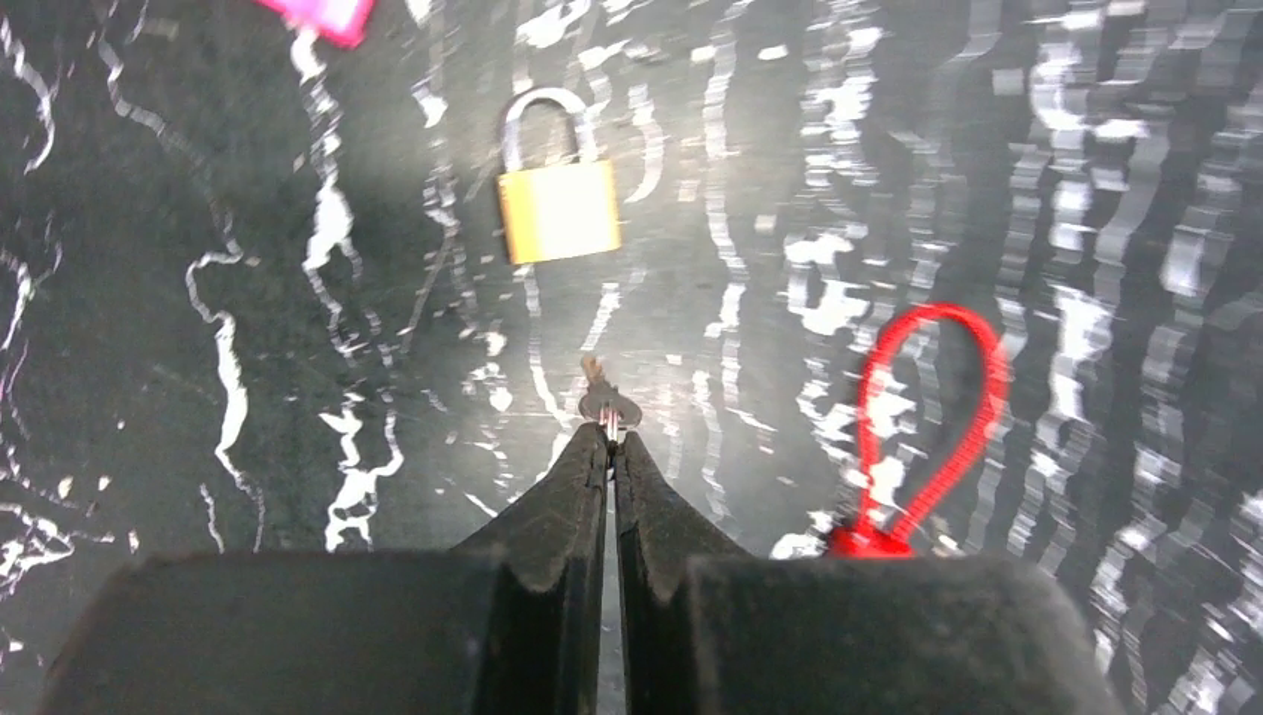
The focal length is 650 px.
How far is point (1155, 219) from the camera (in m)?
0.29
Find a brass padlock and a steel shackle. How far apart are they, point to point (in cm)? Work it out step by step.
Brass padlock: pixel (559, 204), depth ≈ 22.0 cm
Steel shackle: pixel (563, 97), depth ≈ 22.3 cm
Gap across the image ≈ 3.8 cm
Depth gap = 22.3 − 22.0 = 0.3 cm
Distance = √(gap across the image² + depth gap²) = √(3.8² + 0.3²) = 3.8 cm
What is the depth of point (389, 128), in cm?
21.4
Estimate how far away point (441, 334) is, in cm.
23.5
